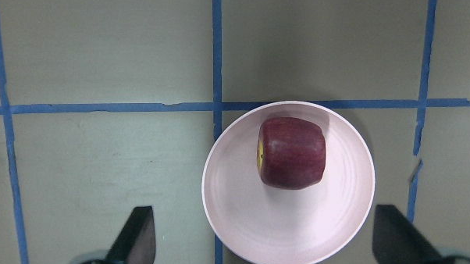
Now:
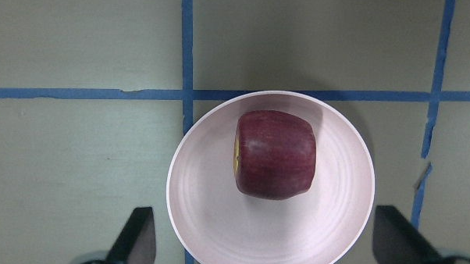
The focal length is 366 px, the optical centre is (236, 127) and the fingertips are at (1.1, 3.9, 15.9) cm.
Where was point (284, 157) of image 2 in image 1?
[300, 153]
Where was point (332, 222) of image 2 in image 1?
[340, 212]
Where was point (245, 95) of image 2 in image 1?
[265, 106]
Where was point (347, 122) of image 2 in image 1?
[350, 125]
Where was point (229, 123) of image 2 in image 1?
[252, 129]
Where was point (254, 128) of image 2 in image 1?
[275, 130]
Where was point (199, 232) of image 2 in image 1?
[228, 222]
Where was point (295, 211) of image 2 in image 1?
[309, 202]
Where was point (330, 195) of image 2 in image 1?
[338, 188]
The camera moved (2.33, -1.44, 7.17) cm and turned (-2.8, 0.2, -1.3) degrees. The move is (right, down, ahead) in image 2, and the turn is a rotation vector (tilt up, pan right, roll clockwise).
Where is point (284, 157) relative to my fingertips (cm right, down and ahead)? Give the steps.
Match in image 1: (300, 153)
Lens distortion: small
Without the rotation = (300, 153) rotated by (2.8, -0.2, 1.3) degrees = (298, 136)
Parallax in y = 136 - 157 = -21 px
Pixels from centre = 136 - 127 = 9 px
Depth = (focal length * move down - pixels from centre * move ahead) / parallax = (366 * (-1.44) - 9 * 7.17) / (-21) = (-527.04 - 64.53) / (-21) = -591.57 / (-21) = 28.2 cm
Right of the camera = (x - centre x) * depth / focal length = (284 - 236) * 28.2 / 366 = 3.7 cm
Down from the camera = (y - centre y) * depth / focal length = (157 - 127) * 28.2 / 366 = 2.3 cm
Offset = (right, down, depth) - fingertips = (3.7, 2.3, 28.2) - (1.1, 3.9, 15.9) = (2.6, -1.6, 12.3) cm
Would closing now pinch that exact spot? no
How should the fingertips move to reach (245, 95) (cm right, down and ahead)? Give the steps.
Match in image 1: (265, 106)
Lens distortion: small
Without the rotation = (265, 106) rotated by (2.8, -0.2, 1.3) degrees = (265, 89)
Parallax in x = 265 - 245 = 20 px
Pixels from centre = 265 - 236 = 29 px
Depth = (focal length * move right - pixels from centre * move ahead) / parallax = (366 * 2.33 - 29 * 7.17) / 20 = (852.78 - 207.93) / 20 = 644.85 / 20 = 32.2 cm
Right of the camera = (x - centre x) * depth / focal length = (245 - 236) * 32.2 / 366 = 0.8 cm
Down from the camera = (y - centre y) * depth / focal length = (95 - 127) * 32.2 / 366 = -2.8 cm
Offset = (right, down, depth) - fingertips = (0.8, -2.8, 32.2) - (1.1, 3.9, 15.9) = (-0.3, -6.7, 16.3) cm
Would closing now pinch that exact spot? no
